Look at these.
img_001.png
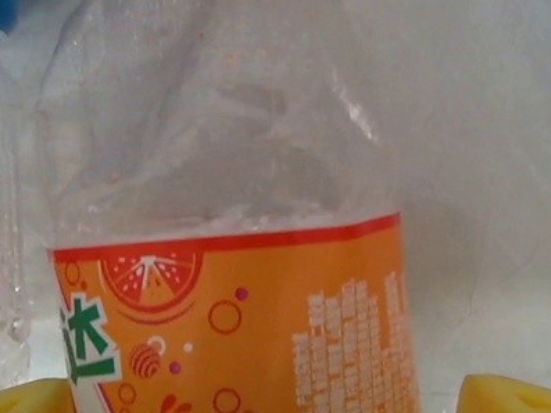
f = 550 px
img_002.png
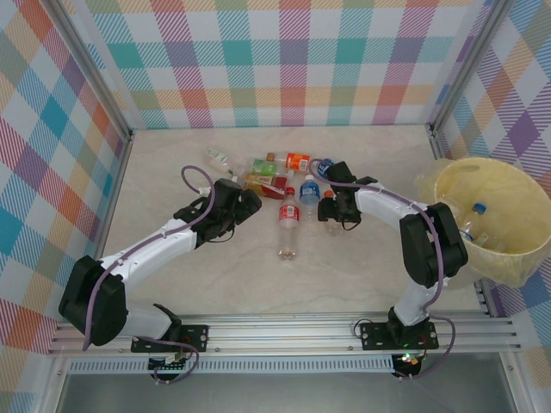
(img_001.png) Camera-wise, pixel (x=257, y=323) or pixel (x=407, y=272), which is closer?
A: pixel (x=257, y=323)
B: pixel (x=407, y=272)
A
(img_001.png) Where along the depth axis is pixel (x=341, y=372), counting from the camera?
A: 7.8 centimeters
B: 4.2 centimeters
A
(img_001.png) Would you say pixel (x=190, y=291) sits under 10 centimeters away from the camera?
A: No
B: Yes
B
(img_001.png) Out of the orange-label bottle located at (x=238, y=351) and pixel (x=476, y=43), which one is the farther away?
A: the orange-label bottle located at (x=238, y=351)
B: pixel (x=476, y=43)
B
